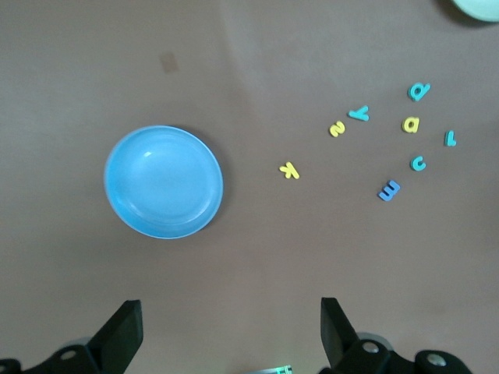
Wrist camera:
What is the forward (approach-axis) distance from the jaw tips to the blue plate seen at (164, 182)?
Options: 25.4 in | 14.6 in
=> 14.6 in
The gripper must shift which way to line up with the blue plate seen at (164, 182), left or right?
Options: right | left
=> left
